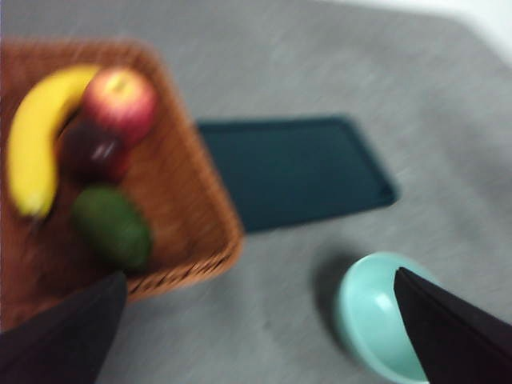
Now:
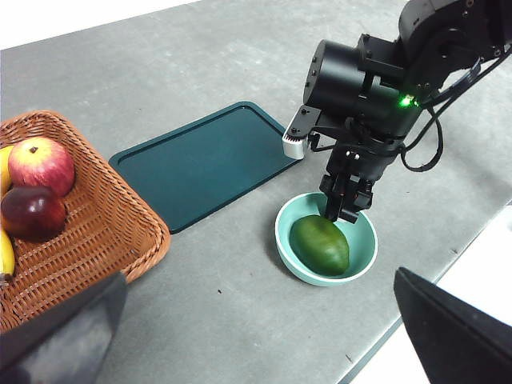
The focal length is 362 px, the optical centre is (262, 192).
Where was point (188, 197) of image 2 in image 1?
[259, 202]
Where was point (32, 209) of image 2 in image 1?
[99, 154]
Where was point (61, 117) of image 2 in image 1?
[159, 60]
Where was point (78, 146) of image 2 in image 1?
[168, 101]
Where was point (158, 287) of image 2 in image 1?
[199, 297]
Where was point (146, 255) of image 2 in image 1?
[210, 262]
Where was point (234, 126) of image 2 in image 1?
[325, 142]
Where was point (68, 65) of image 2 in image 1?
[173, 7]
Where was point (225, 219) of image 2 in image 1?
[291, 244]
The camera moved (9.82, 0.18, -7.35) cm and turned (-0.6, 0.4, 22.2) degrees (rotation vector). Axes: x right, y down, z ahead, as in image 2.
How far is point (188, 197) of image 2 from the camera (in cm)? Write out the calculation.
Match in image 1: (259, 202)
Lens distortion: small
Corrected for the turn = (259, 202) rotated by (0.6, -0.4, -22.2) degrees = (260, 199)
Disparity in x = 260 - 188 = 72 px
Pixels from centre = 260 - 262 = -2 px
Depth = (focal length * move right - pixels from centre * move ahead) / disparity = (362 * 9.82 - (-2) * (-7.35)) / 72 = (3554.84 - 14.7) / 72 = 3540.14 / 72 = 49.2 cm
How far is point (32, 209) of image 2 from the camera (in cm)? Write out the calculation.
Match in image 1: (99, 154)
Lens distortion: small
Corrected for the turn = (99, 154) rotated by (0.6, -0.4, -22.2) degrees = (93, 215)
Disparity in x = 93 - 32 = 61 px
Pixels from centre = 93 - 262 = -169 px
Depth = (focal length * move right - pixels from centre * move ahead) / disparity = (362 * 9.82 - (-169) * (-7.35)) / 61 = (3554.84 - 1242.15) / 61 = 2312.69 / 61 = 37.9 cm
